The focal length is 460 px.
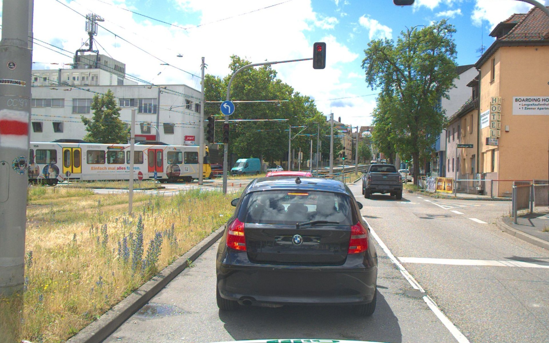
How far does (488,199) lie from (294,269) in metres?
23.7

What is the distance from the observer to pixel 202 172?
40.1 m

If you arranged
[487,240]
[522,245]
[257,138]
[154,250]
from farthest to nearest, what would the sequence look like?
1. [257,138]
2. [487,240]
3. [522,245]
4. [154,250]

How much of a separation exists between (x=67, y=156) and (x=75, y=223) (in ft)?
98.7

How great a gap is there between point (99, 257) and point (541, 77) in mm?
26938

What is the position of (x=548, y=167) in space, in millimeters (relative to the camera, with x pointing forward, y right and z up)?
(26188, 15309, 39)

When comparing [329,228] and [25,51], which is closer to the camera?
[329,228]

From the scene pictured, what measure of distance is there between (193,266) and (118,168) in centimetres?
3605

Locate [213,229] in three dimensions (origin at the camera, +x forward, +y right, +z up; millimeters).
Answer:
(10361, -1475, -1298)

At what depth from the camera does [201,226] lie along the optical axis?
34.8 feet

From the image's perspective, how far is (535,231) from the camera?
36.2ft

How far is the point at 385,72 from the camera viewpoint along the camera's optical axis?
39499 millimetres

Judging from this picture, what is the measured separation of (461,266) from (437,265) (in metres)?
0.39

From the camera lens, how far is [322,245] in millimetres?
4318

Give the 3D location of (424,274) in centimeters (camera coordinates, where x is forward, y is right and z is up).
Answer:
(702, 221, -154)

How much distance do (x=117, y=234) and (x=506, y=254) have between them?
7.50 m

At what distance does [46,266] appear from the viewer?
20.1 feet

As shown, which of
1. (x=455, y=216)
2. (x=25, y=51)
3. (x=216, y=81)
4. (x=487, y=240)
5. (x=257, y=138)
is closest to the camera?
(x=25, y=51)

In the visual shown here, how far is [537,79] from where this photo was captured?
2633 cm

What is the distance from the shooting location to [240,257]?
4.36 metres

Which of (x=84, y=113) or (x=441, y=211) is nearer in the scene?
(x=441, y=211)

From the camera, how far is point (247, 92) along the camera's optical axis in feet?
237

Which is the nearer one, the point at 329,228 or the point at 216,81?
the point at 329,228
